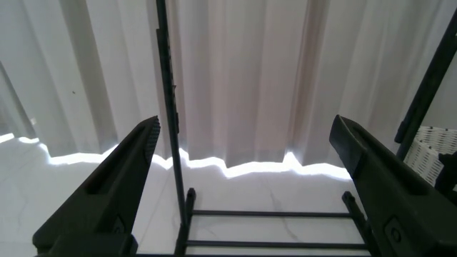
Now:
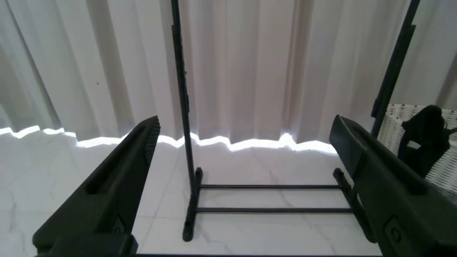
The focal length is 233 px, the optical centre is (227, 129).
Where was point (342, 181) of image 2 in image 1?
[353, 208]
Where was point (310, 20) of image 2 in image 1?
[323, 24]
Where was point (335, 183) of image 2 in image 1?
[346, 210]
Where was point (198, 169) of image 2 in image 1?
[191, 190]
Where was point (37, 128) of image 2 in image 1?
[11, 136]
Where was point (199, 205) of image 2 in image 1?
[190, 237]
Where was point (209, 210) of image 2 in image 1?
[202, 244]
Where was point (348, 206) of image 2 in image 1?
[362, 241]
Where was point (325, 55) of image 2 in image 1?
[338, 65]
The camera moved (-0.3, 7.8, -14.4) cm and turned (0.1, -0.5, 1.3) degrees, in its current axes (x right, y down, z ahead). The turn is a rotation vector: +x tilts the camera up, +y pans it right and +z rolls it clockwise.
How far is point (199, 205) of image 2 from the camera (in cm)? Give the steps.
In image 1: (190, 237)
Lens distortion: small
With the camera's turn undone = (190, 237) rotated by (-0.1, 0.5, -1.3) degrees = (195, 238)
Disparity in y = 238 - 205 = 33 px
Pixels from centre = 238 - 129 = 109 px
Depth = (focal length * move down - pixels from centre * move ahead) / disparity = (233 * 7.8 - 109 * (-14.4)) / 33 = (1817.4 - (-1569.6)) / 33 = 3387 / 33 = 102.6 cm
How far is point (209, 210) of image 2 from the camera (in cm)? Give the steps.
In image 1: (202, 244)
Lens distortion: small
With the camera's turn undone = (202, 244) rotated by (-0.1, 0.5, -1.3) degrees = (207, 245)
Disparity in y = 245 - 210 = 35 px
Pixels from centre = 245 - 129 = 116 px
Depth = (focal length * move down - pixels from centre * move ahead) / disparity = (233 * 7.8 - 116 * (-14.4)) / 35 = (1817.4 - (-1670.4)) / 35 = 3487.8 / 35 = 99.7 cm
